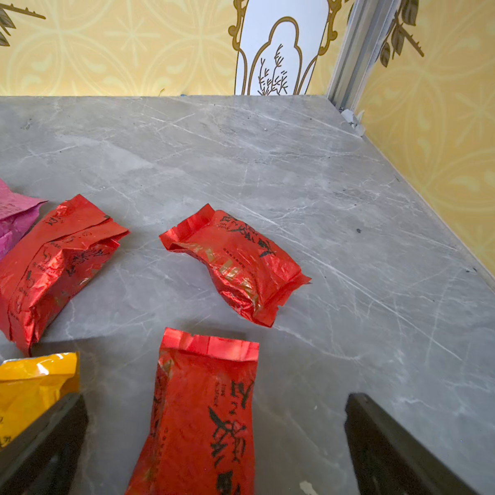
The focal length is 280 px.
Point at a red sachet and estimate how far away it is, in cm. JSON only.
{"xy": [256, 275], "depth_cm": 17.7}
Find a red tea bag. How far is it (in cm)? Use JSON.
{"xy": [60, 255], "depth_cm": 16.3}
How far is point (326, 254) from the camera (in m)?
0.233
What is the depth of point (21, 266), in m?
0.161
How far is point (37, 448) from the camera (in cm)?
7.1
